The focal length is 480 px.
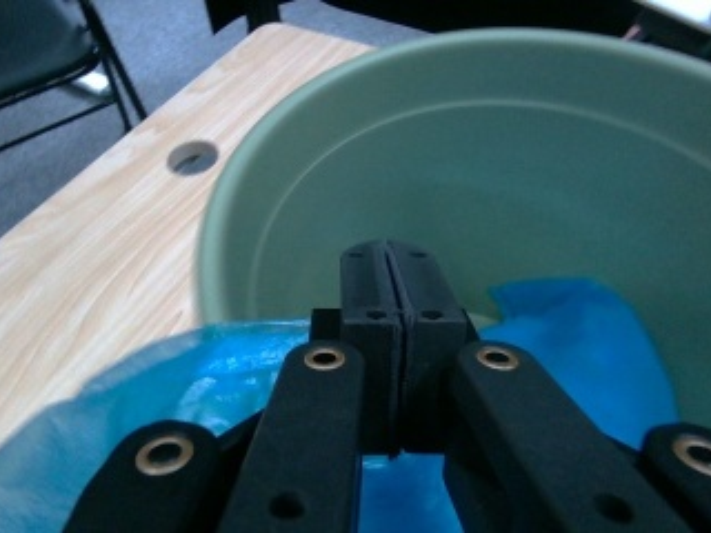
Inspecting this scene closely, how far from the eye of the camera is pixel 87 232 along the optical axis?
0.41 meters

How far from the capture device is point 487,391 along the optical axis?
0.07 m

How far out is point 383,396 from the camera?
0.273 ft

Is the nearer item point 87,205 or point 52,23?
point 87,205

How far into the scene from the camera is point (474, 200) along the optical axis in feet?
0.83

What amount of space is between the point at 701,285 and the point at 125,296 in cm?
36.3

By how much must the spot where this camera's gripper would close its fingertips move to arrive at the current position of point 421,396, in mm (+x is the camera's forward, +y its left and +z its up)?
(-30, -6, -15)

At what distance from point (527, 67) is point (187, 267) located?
28.4 cm

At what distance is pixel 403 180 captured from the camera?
9.53 inches

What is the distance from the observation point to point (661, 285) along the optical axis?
22.9 cm

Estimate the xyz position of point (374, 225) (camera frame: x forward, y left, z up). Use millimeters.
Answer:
(247, -9, 21)

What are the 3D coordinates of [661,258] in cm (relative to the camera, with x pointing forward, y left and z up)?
(22.7, -14.1, 0.4)

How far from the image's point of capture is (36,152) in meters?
1.39

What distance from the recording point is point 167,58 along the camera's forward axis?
165.8 centimetres

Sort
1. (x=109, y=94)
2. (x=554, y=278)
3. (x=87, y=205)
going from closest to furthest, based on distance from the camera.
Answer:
(x=554, y=278), (x=87, y=205), (x=109, y=94)

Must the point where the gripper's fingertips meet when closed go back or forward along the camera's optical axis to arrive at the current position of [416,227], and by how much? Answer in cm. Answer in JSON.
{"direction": "forward", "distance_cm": 14.6}

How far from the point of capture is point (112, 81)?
1.20m

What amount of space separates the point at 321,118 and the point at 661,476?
6.92 inches

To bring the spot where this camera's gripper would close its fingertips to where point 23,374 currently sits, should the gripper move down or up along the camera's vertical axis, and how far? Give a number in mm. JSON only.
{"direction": "down", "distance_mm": 69}

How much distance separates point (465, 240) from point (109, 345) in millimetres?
260

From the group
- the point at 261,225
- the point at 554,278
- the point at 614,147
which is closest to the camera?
the point at 261,225

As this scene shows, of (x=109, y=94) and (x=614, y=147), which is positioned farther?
(x=109, y=94)

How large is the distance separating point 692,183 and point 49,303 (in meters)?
0.42

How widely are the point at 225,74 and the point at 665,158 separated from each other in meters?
0.47

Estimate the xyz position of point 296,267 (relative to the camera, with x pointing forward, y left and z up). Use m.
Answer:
(0.214, 0.026, -0.001)

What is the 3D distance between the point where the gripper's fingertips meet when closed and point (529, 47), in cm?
15.3

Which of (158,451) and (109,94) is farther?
(109,94)
